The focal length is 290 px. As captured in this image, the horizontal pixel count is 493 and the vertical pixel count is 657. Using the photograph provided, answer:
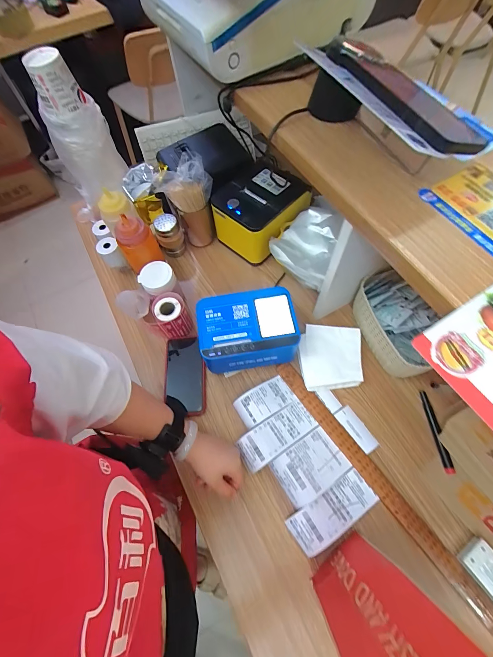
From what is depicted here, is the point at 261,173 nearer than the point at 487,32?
Yes

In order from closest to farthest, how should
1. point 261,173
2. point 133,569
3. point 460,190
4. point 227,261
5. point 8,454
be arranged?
point 8,454, point 133,569, point 460,190, point 261,173, point 227,261

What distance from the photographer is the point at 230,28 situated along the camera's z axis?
411 mm

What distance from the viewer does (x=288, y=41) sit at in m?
0.445

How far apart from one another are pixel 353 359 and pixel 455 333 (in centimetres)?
26.9

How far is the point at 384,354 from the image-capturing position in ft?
1.671

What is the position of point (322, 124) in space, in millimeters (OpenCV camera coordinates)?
(109, -290, 417)

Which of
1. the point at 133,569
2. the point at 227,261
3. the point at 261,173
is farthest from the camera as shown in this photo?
the point at 227,261

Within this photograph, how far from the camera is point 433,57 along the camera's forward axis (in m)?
1.779

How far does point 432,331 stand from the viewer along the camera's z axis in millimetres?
267

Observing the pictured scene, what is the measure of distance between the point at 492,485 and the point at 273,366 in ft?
1.253

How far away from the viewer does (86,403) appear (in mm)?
312

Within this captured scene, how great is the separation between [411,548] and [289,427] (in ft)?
0.771

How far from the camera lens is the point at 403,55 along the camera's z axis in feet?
5.720

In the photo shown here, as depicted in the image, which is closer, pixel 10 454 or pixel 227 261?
pixel 10 454

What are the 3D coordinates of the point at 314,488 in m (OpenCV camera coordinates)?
(0.107, 0.251, 0.460)

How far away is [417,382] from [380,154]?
15.17 inches

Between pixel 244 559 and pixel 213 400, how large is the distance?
0.831ft

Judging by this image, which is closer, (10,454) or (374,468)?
(10,454)

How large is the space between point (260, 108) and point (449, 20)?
1.715 metres

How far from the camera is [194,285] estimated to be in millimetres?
765

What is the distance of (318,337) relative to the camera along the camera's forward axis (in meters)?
0.555

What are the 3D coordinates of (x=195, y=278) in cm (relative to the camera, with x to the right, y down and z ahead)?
(-13.6, -13.4, 78.4)
